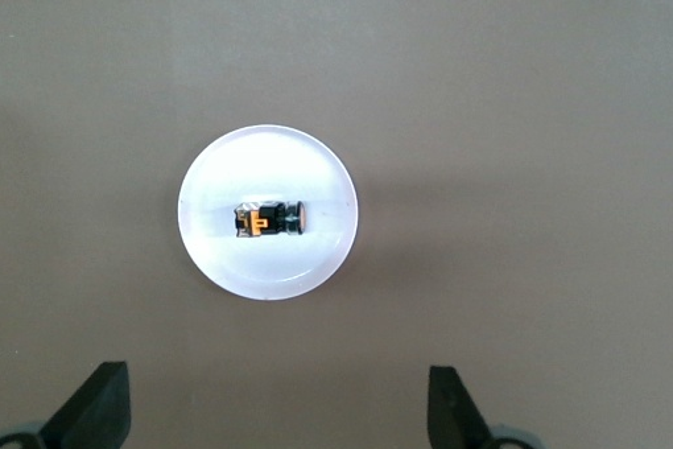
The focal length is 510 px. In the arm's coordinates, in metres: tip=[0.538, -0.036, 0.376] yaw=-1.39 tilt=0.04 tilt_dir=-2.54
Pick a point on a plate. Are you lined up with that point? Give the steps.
Plate: pixel (265, 163)
Where the gripper would land: (297, 193)
Offset right in the picture ≈ -0.032 m
Offset up in the picture ≈ 0.032 m
Picture right, in the arm's axes = (cos(yaw), sin(yaw)) = (cos(-1.39), sin(-1.39)) = (0.180, -0.984)
Picture up, in the arm's axes = (-sin(yaw), cos(yaw)) = (0.984, 0.180)
Move = offset right × picture right + offset up × picture up = -0.032 × (0.180, -0.984) + 0.032 × (0.984, 0.180) = (0.026, 0.037) m
New position = tip + move = (0.538, -0.036) + (0.026, 0.037) = (0.564, 0.001) m
Distance to move = √(0.026² + 0.037²) = 0.045 m
Lined up (within 0.02 m)? 0.045 ≥ 0.02, so no
